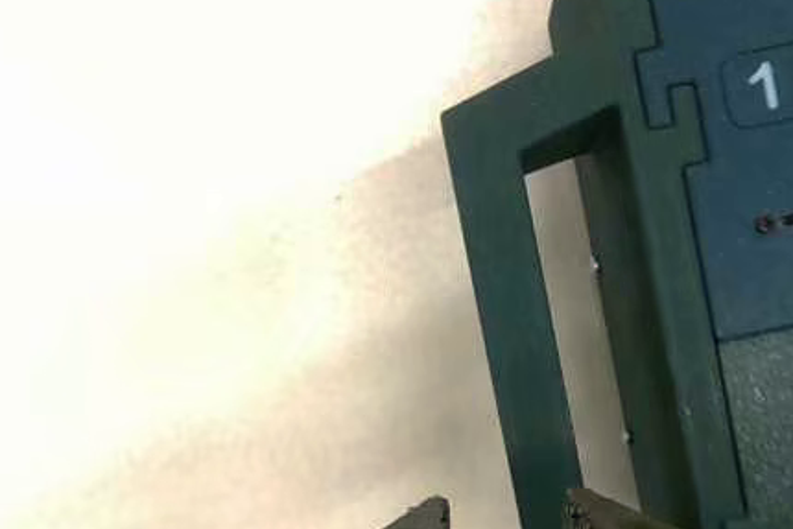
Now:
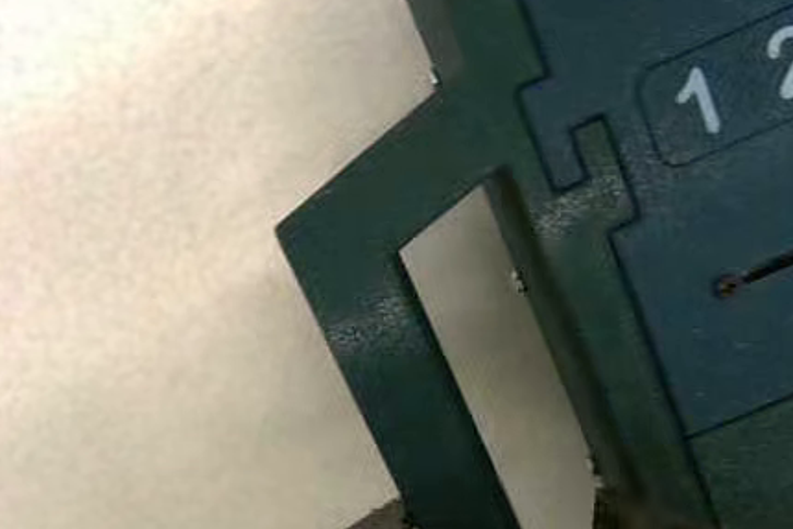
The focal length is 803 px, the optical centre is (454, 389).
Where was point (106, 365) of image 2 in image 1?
out of view
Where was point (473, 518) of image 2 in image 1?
moved
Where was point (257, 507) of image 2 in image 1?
out of view
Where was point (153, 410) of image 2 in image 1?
out of view
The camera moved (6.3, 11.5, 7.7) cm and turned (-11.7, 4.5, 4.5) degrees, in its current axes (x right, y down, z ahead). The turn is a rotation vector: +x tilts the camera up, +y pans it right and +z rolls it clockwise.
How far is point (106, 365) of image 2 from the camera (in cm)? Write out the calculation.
Same point in image 1: out of view, so can't triangulate
Depth: about 21.5 cm
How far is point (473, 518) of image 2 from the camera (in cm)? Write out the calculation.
Same point in image 1: it moved, so can't triangulate
Depth: about 13.5 cm
